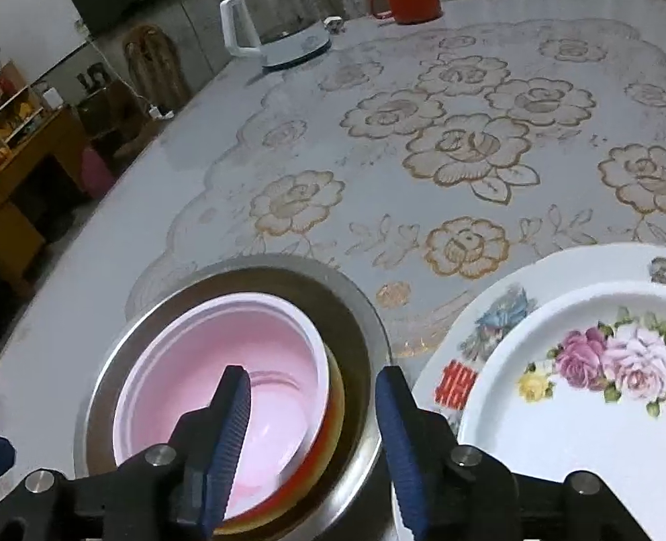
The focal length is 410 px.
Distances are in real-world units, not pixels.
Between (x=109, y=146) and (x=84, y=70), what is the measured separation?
0.59 metres

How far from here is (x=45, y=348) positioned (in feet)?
1.12

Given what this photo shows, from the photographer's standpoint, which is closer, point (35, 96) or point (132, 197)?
point (132, 197)

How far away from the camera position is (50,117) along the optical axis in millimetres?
2309

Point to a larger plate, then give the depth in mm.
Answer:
(523, 288), 180 mm

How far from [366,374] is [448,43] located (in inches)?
20.53

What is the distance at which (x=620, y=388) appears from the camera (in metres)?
0.15

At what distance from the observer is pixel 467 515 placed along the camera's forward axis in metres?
0.06

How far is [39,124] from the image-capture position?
229.0cm

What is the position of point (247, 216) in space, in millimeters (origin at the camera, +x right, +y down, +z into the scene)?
(-77, -49, 366)

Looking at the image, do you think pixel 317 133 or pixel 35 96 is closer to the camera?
pixel 317 133

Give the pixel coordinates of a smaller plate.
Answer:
(637,423)

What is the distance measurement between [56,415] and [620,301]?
1.303ft

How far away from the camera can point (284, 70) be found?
2.083ft

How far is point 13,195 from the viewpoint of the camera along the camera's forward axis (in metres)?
2.12

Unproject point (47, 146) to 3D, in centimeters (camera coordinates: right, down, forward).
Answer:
(-197.5, -86.4, 227.4)

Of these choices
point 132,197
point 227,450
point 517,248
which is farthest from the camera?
point 132,197

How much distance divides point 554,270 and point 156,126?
7.523 ft

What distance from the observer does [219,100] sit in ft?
2.10
